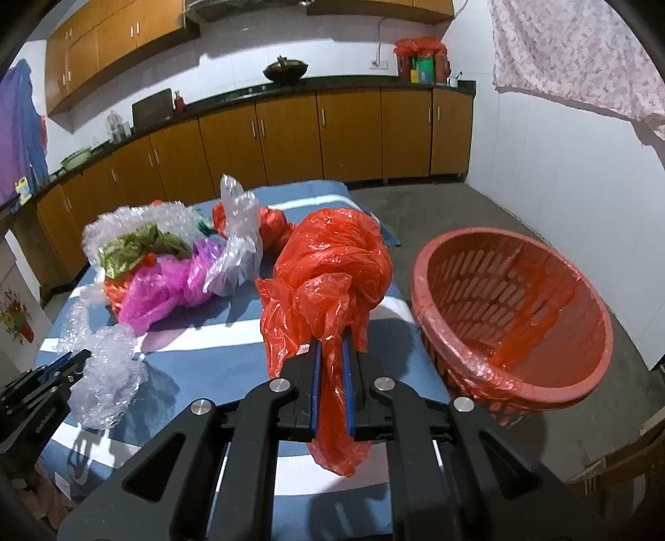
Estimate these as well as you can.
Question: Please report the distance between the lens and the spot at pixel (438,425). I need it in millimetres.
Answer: 58 millimetres

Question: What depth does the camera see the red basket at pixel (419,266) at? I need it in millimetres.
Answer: 269 millimetres

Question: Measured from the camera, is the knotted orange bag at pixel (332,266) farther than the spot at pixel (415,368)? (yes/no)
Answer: no

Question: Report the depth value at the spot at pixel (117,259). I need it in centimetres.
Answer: 20.3 centimetres

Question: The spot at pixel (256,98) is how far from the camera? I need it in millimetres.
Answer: 1244 millimetres

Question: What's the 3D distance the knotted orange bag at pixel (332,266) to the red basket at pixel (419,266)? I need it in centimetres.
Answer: 17.9 centimetres

